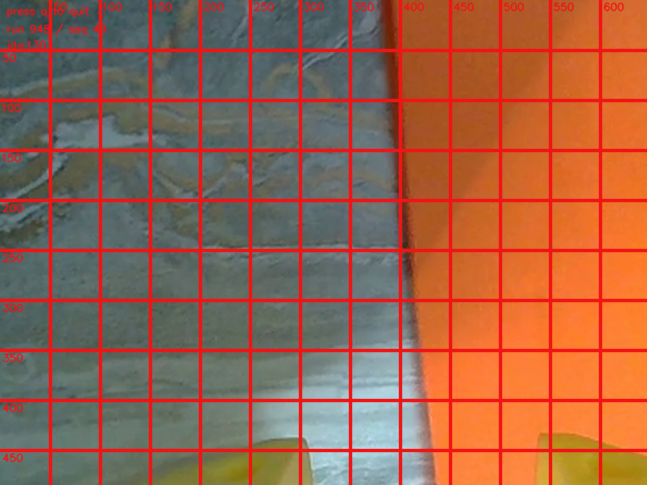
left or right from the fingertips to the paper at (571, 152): right
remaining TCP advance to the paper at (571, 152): 5 cm
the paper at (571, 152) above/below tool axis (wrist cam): 3 cm up
